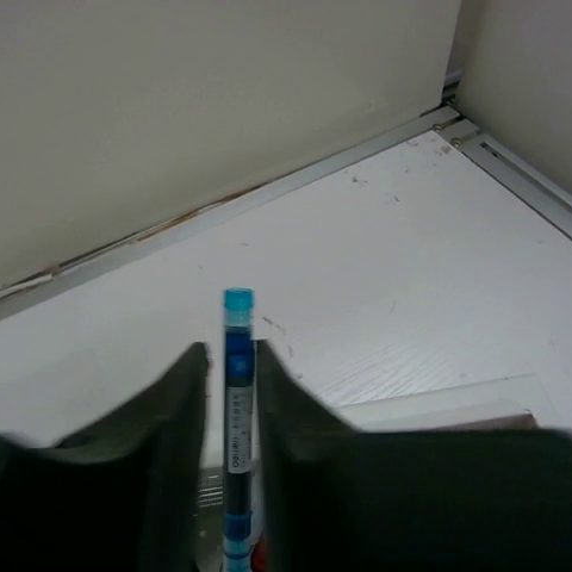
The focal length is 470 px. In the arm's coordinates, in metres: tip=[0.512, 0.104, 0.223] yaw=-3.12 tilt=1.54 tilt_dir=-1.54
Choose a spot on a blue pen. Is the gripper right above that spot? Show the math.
Blue pen: pixel (243, 368)
Where the gripper would land: (276, 503)
Offset right in the picture ≈ 0.007 m, after correcting for the viewing angle (in raw pixels, the point is left of the landing spot)
Offset up in the picture ≈ -0.020 m, after correcting for the viewing angle (in raw pixels, the point is above the landing spot)
Picture right, in the arm's axes = (cos(yaw), sin(yaw)) = (cos(-3.12), sin(-3.12)) = (-1.000, -0.022)
Picture up, in the arm's axes = (-sin(yaw), cos(yaw)) = (0.022, -1.000)
Move = offset right * picture right + offset up * picture up = 0.007 * (-1.000, -0.022) + (-0.020) * (0.022, -1.000) = (-0.007, 0.020) m
Target = tip + move = (0.512, 0.104) + (-0.007, 0.020) = (0.505, 0.124) m
Length of the move = sqrt((-0.007)^2 + 0.020^2) = 0.021 m
Lined up (within 0.02 m)? 0.021 >= 0.02, so no
